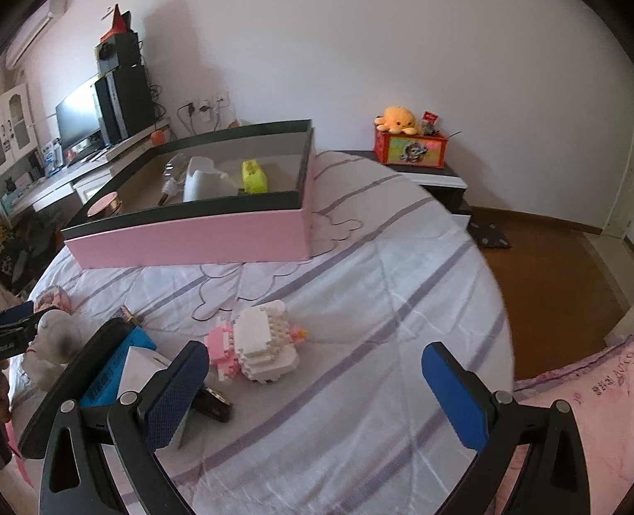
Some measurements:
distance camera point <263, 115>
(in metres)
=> 1.122
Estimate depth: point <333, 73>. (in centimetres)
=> 98.2
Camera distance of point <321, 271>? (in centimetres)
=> 18.5
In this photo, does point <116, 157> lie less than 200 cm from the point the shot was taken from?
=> Yes
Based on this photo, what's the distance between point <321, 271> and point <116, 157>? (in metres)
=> 1.104
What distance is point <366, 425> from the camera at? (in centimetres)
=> 10.4
